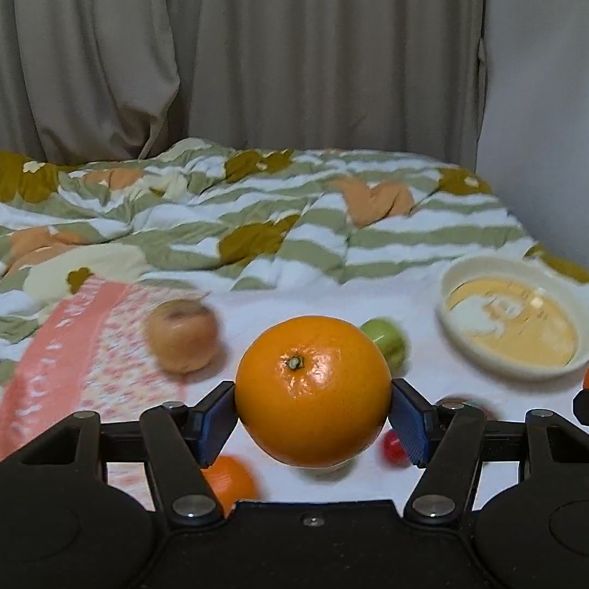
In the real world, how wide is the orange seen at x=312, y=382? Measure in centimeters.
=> 5.3 centimeters
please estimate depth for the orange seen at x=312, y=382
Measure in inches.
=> 4.9 inches
